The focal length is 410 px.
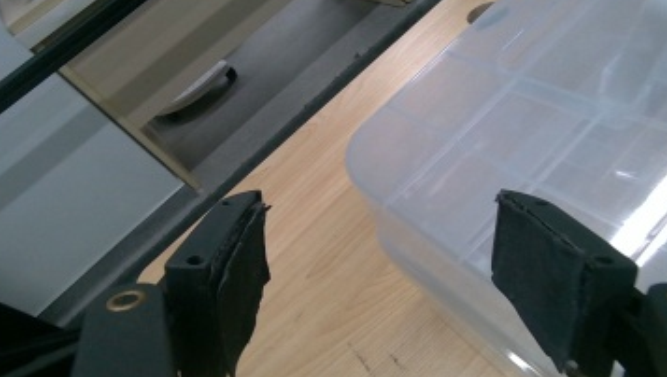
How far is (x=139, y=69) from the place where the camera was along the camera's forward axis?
126.0 cm

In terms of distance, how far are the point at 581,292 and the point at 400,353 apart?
26.4 cm

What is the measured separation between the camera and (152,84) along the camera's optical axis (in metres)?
1.299

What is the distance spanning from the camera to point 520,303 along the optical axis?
0.307 feet

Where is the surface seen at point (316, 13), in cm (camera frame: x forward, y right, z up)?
(197.9, -8.1, 84.7)

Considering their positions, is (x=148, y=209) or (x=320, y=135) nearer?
(x=320, y=135)

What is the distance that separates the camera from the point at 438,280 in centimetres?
22.1

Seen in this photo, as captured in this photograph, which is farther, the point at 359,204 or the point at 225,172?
the point at 225,172

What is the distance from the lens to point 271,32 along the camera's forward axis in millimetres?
2057

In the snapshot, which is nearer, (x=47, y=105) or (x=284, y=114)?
(x=47, y=105)

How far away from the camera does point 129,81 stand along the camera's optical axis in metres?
1.257

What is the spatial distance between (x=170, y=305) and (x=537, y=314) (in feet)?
0.244

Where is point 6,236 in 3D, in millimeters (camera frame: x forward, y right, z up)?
(1217, -980, -143)

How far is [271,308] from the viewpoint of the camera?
1.261 feet

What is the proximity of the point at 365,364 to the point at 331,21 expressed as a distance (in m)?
1.815

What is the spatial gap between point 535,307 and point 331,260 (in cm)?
30.9

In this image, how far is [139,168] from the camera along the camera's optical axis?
1.364 metres

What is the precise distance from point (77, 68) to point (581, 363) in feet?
4.561

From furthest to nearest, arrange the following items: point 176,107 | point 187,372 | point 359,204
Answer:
point 176,107, point 359,204, point 187,372

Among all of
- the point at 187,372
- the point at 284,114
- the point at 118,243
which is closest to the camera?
the point at 187,372

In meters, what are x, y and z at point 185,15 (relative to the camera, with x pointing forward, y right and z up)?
(1.273, -0.459, 0.538)

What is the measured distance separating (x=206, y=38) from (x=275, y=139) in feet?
1.371

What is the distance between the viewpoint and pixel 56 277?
1360mm
